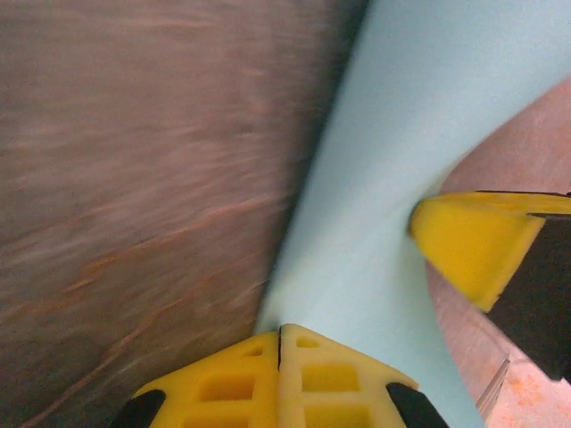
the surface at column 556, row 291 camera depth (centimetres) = 10.8
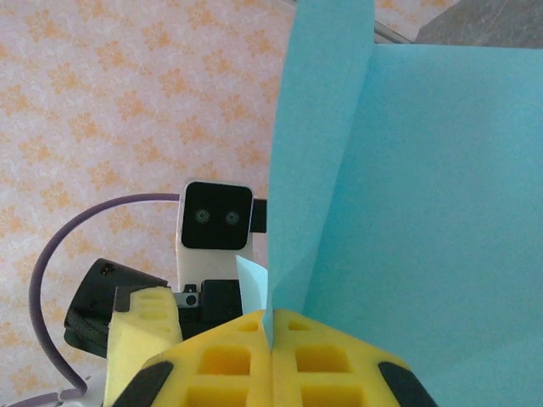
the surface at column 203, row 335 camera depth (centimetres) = 7.5
